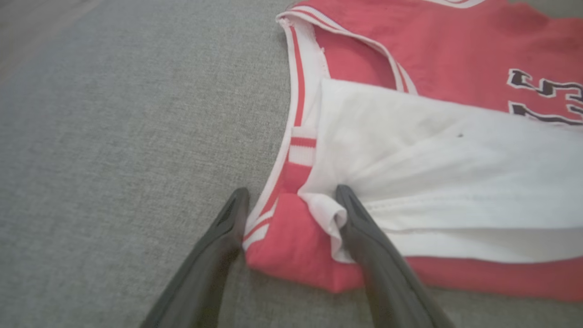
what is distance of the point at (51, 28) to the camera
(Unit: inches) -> 6.3 in
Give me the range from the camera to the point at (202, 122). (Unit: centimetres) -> 11.2 cm
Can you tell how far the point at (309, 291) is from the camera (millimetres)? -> 82 mm
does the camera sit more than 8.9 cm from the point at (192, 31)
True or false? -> true
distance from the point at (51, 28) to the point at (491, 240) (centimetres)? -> 30.6 cm
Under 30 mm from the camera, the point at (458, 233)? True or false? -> false
